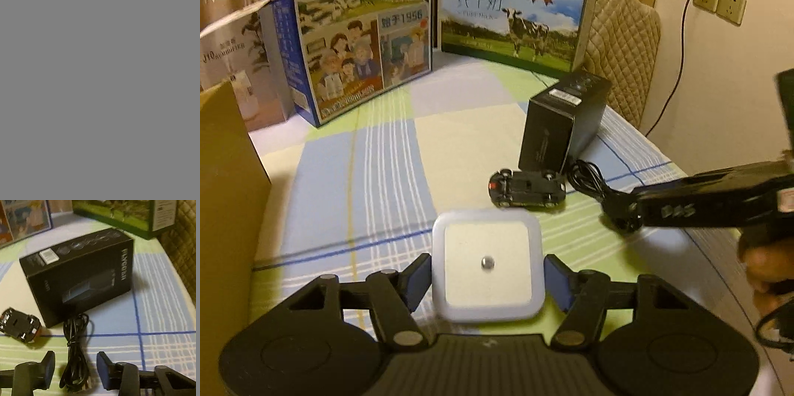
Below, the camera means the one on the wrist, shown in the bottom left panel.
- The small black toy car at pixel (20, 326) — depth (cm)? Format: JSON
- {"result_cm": 20}
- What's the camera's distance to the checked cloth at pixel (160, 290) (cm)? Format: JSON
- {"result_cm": 24}
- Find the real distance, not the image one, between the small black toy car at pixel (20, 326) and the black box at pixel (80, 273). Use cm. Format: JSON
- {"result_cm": 9}
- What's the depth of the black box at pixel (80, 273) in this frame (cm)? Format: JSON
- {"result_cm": 19}
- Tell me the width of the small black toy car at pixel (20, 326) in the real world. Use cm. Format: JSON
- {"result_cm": 3}
